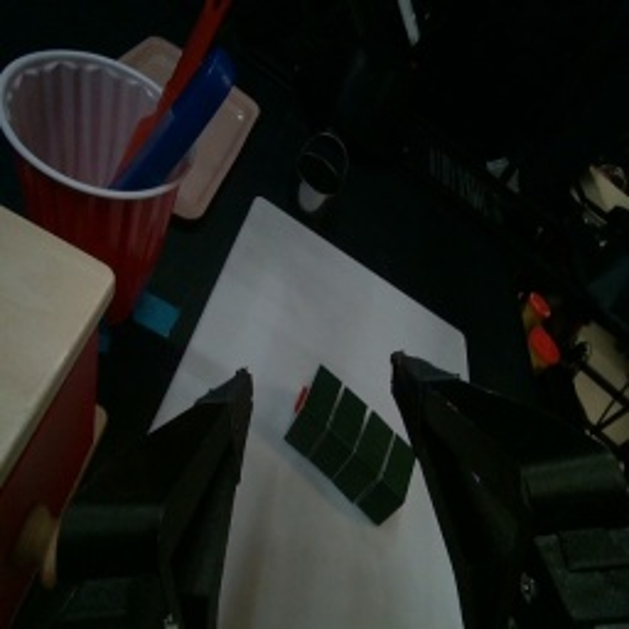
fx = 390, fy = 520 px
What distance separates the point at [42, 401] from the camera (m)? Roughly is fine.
Looks like 0.13 m.

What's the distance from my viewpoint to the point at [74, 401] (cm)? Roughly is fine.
16 cm.

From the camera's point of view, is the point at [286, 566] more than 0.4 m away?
nope

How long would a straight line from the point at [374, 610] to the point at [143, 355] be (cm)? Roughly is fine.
21 cm

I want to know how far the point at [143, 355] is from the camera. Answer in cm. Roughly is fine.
About 27 cm from the camera.

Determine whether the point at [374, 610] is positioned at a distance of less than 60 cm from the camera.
yep

